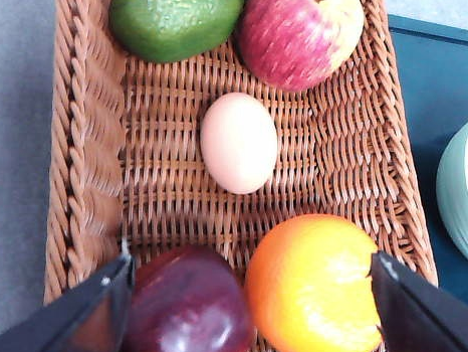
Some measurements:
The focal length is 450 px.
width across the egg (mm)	44
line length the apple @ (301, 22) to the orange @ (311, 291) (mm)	143
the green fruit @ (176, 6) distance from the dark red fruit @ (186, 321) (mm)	156
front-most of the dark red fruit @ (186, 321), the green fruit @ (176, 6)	dark red fruit
